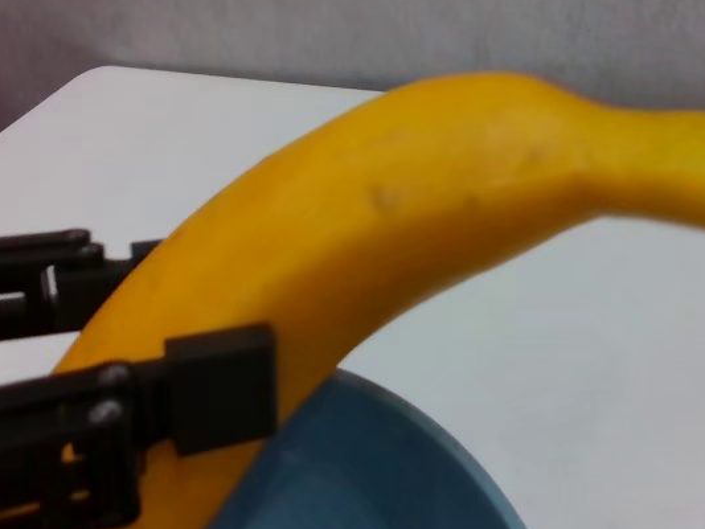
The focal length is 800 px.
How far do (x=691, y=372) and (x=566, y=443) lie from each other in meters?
0.067

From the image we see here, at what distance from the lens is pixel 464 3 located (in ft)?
1.729

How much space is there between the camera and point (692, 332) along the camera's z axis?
37.8 cm

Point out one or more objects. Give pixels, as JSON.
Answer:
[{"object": "banana", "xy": [429, 208]}]

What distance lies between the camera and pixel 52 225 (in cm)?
60.5

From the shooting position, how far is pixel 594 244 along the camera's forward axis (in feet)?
1.446

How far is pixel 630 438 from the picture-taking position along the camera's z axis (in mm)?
343

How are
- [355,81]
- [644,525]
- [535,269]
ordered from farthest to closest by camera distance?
[355,81] → [535,269] → [644,525]

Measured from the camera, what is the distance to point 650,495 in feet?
1.054

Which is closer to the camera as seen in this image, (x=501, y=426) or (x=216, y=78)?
(x=501, y=426)

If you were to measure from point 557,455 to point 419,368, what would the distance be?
0.277 ft

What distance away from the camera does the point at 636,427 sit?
1.137 feet

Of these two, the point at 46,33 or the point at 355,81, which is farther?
the point at 46,33

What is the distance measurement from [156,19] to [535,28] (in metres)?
0.344

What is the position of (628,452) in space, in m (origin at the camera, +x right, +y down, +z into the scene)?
(0.115, 0.079, 0.338)

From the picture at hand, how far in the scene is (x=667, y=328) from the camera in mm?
383

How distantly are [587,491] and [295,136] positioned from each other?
370mm

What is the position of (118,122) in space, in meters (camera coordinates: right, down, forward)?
(-0.209, -0.127, 0.715)
